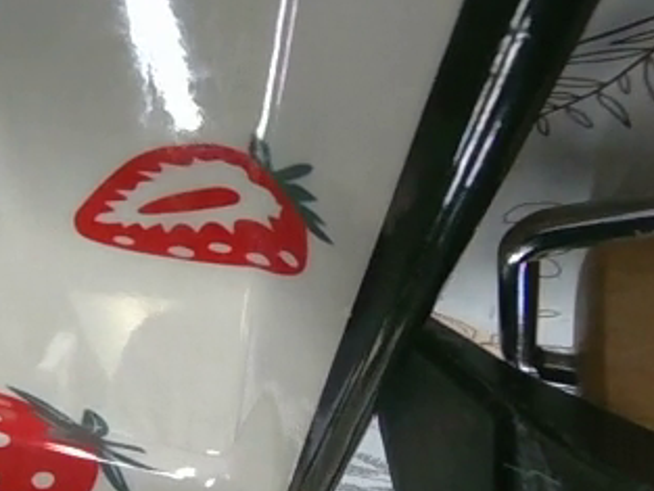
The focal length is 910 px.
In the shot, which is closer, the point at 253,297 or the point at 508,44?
the point at 508,44

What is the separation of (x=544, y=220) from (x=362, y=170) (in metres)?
0.027

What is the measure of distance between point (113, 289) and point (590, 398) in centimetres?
8.5

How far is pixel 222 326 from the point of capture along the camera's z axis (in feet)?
0.551

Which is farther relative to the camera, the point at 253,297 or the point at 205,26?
the point at 253,297

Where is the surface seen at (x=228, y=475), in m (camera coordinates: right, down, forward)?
(-0.025, 0.056, 0.223)

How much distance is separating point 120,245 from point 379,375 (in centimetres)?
4.7

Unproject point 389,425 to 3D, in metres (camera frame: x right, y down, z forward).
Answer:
(0.009, 0.027, 0.142)

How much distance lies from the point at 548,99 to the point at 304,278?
0.052 m

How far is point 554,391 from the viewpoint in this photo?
0.357 ft

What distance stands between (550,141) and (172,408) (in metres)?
0.112

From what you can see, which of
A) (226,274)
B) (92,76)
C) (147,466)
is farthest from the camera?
(147,466)

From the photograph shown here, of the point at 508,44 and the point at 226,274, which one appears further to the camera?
the point at 226,274

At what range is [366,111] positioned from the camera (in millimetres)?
117

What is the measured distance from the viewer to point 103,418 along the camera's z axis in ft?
0.693

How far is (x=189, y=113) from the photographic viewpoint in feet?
0.397

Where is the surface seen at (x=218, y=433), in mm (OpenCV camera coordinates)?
(-25, 43, 206)

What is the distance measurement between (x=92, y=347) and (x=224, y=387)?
0.028 metres

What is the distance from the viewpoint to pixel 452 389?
11.3 cm

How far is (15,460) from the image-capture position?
0.795 ft

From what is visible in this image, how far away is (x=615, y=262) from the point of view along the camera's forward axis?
0.118 m

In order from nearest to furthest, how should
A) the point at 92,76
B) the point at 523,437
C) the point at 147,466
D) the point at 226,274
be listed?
the point at 523,437 → the point at 92,76 → the point at 226,274 → the point at 147,466

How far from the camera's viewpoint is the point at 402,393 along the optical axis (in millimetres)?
135
